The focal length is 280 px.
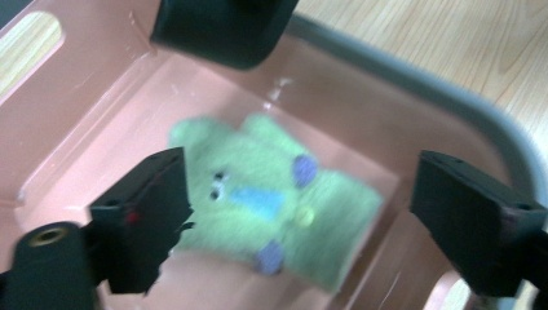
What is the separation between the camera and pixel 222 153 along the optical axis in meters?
0.141

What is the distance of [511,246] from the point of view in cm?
6.1

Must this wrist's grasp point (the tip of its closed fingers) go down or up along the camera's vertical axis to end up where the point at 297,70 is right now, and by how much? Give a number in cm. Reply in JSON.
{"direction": "up", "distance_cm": 5.5}

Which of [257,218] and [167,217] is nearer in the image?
[167,217]

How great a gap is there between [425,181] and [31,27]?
0.739 feet

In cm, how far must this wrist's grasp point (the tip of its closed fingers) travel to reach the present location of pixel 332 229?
4.1

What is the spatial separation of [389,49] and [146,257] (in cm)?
22.3

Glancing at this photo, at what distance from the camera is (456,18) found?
0.732 feet

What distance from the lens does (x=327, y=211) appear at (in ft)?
0.463

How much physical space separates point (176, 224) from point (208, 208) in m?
0.060

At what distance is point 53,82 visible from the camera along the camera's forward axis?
19.1 cm

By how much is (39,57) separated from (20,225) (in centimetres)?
11.6

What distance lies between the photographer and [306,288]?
0.166 meters

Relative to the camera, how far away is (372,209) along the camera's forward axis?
5.43 inches

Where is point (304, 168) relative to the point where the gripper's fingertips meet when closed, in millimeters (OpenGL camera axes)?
(7, 0, -36)

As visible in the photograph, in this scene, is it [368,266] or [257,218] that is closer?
[257,218]

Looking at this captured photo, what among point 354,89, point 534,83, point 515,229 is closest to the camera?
point 515,229

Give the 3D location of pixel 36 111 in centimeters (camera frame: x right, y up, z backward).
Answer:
(-16.3, 3.0, -19.1)

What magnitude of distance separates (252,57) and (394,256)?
0.154 m

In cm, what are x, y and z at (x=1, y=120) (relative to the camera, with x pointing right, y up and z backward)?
(-17.3, 2.2, -17.7)

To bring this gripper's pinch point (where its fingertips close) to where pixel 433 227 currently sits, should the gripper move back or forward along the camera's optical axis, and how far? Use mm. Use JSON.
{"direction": "back", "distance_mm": 30}

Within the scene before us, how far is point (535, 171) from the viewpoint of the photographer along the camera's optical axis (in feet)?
0.311

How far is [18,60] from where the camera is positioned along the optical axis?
171 millimetres

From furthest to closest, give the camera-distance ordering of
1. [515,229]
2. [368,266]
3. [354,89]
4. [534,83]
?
[534,83], [368,266], [354,89], [515,229]

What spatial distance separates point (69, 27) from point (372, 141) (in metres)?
0.208

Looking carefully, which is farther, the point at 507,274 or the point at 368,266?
the point at 368,266

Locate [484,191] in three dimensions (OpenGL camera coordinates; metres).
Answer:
(0.050, -0.009, -0.067)
